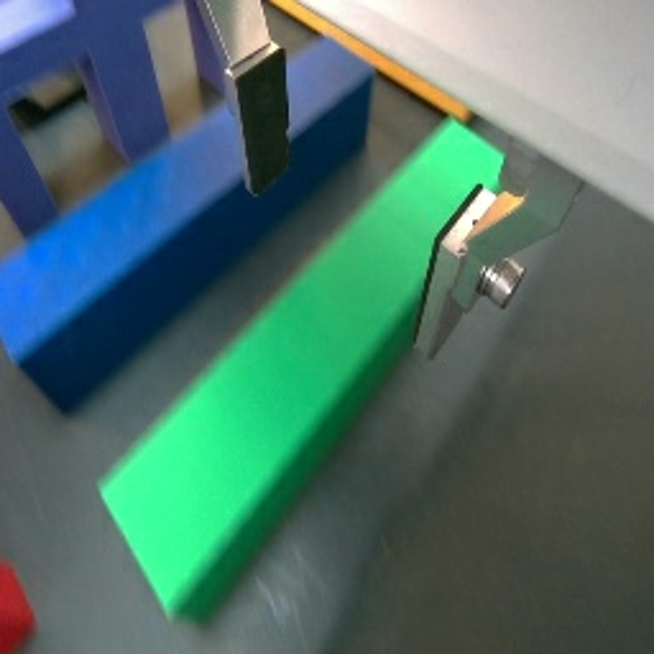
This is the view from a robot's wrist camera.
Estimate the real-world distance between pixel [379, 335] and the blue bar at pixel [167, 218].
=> Just about 9.7 cm.
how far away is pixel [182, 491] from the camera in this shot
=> 12.3 cm.
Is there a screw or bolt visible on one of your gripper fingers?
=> Yes, there is.
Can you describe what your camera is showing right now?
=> Two gripper fingers are above a dark grey surface holding a long green block and a long blue block, with a purple slotted object at the upper left and part of something red at the lower left.
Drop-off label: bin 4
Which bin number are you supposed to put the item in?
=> Bin 4
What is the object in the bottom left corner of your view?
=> It is part of a red object, mostly cut off by the edge of the picture.
